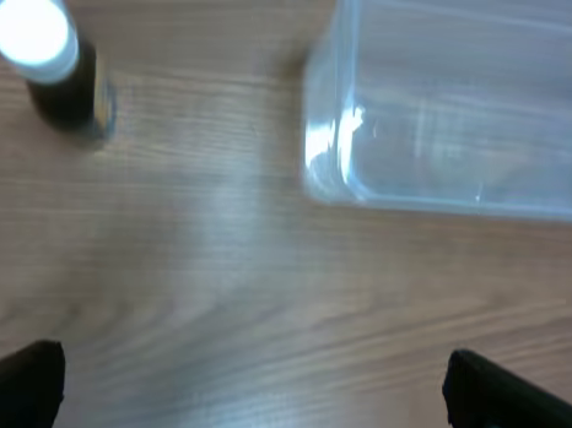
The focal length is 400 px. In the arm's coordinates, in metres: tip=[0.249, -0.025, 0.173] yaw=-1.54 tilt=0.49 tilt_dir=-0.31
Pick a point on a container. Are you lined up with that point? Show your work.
Container: pixel (474, 93)
Going straight down, the gripper lands at: (204, 272)
Error right in the picture ≈ 0.213 m
Error up in the picture ≈ 0.139 m
Picture right, in the arm's axes = (cos(yaw), sin(yaw)) = (cos(-1.54), sin(-1.54)) = (0.031, -1.000)
Picture up, in the arm's axes = (-sin(yaw), cos(yaw)) = (1.000, 0.031)
Move = error right × picture right + error up × picture up = 0.213 × (0.031, -1.000) + 0.139 × (1.000, 0.031) = (0.146, -0.209) m
Goal = tip + move = (0.249, -0.025) + (0.146, -0.209) = (0.395, -0.234) m
Distance to move = √(0.146² + (-0.209)²) = 0.255 m
Lined up (within 0.02 m)? 0.255 ≥ 0.02, so no
